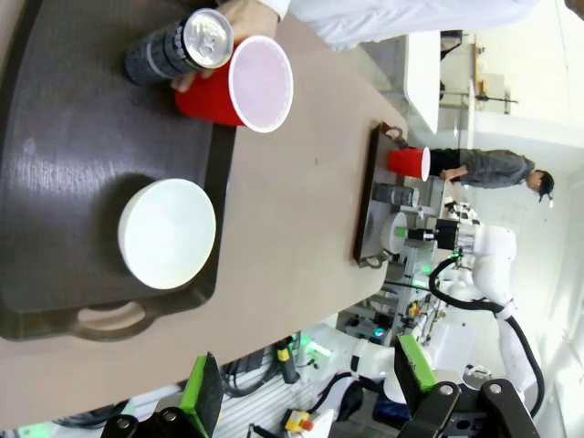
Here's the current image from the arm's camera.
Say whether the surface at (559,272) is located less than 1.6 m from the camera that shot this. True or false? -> False.
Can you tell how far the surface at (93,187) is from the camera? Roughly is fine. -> 0.3 m.
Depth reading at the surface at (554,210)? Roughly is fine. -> 3.8 m.
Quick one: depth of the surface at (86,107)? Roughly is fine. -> 0.3 m.
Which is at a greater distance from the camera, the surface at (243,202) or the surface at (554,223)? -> The surface at (554,223).
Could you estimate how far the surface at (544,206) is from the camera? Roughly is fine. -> 3.9 m.
